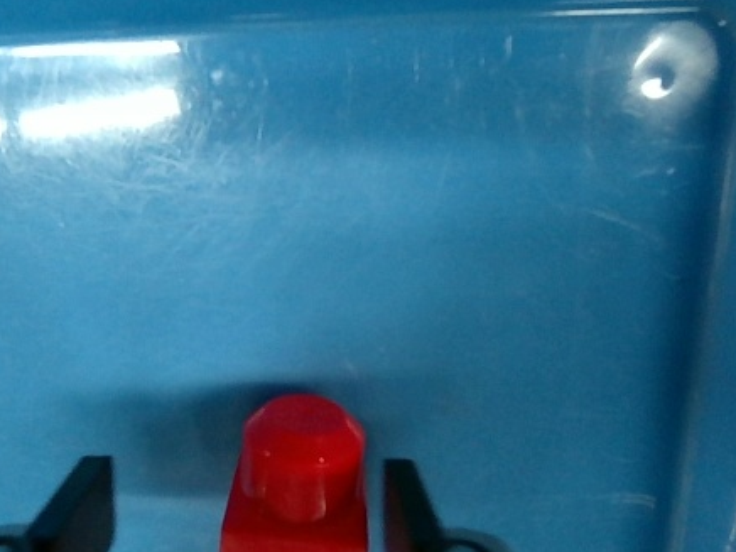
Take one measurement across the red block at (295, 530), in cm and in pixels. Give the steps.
Real size ≈ 3.0 cm
Edges: (221, 525), (367, 536)
Size in pixels = √((367 - 221)² + (536 - 525)²) = 146 px
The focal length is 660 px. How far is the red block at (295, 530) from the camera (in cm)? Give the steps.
Distance from the camera = focal length × real size / size in pixels = 660 × 3.0 / 146 = 13.6 cm
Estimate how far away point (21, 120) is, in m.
0.145
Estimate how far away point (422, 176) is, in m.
0.143
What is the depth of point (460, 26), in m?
0.133
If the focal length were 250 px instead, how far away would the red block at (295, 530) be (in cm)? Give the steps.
Distance from the camera = focal length × real size / size in pixels = 250 × 3.0 / 146 = 5.1 cm
